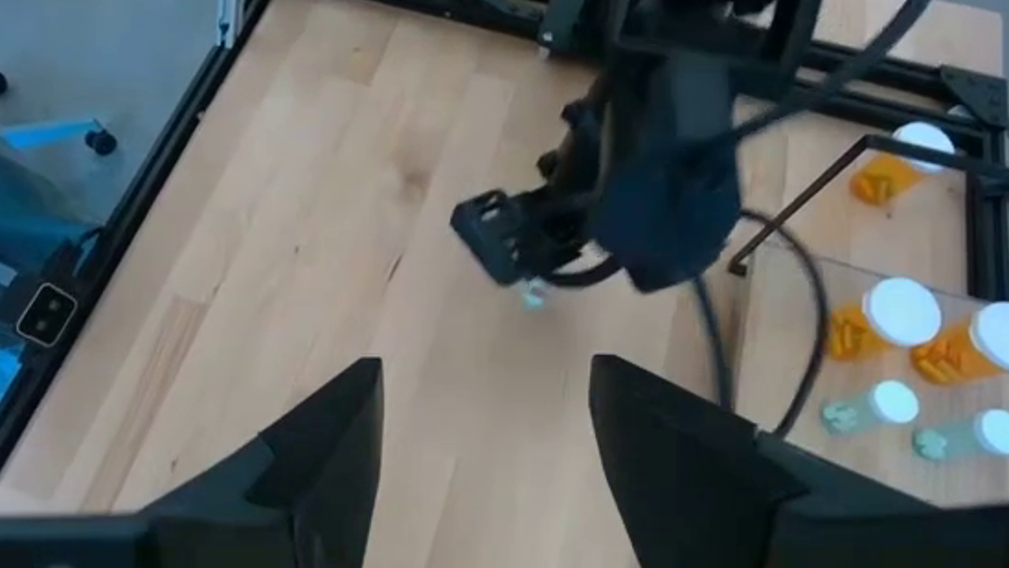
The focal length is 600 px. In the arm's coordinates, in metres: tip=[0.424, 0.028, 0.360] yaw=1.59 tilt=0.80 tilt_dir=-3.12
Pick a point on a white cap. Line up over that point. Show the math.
White cap: at (901, 306)
Spot straight below the gripper: (452, 518)
Offset right in the picture: about 0.293 m
Offset up in the picture: about 0.120 m
Picture right, in the arm's axes = (cos(yaw), sin(yaw)) = (cos(1.59), sin(1.59)) = (-0.019, 1.000)
Picture up, in the arm's axes = (-sin(yaw), cos(yaw)) = (-1.000, -0.019)
Move = offset right * picture right + offset up * picture up = 0.293 * (-0.019, 1.000) + 0.120 * (-1.000, -0.019) = (-0.126, 0.291) m
Target = tip + move = (0.424, 0.028) + (-0.126, 0.291) = (0.298, 0.319) m
Length of the move = sqrt((-0.126)^2 + 0.291^2) = 0.317 m
Already lined up (within 0.02 m)? 0.317 >= 0.02, so no
